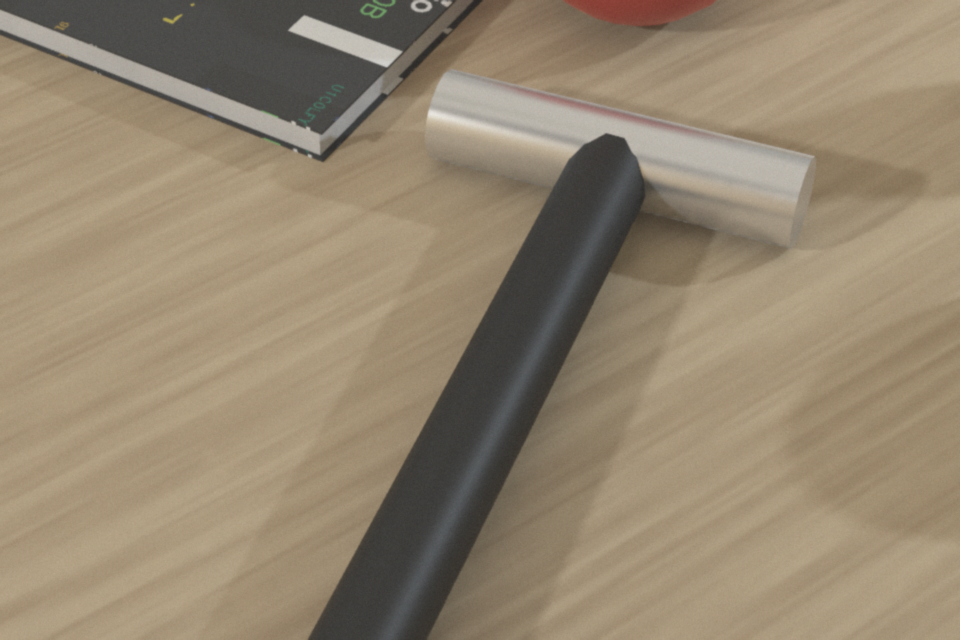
The camera depth at the hammer @ (539,311) is 59 centimetres.
Seen from the camera, point (250,226) lies at a depth of 65 centimetres.
From where the picture was taken, point (302,464) is about 58 centimetres away.
Measured point to point, the hammer @ (539,311) and point (893,102) are 17 centimetres apart.
The distance between the lens and point (893,102) is 69 centimetres.
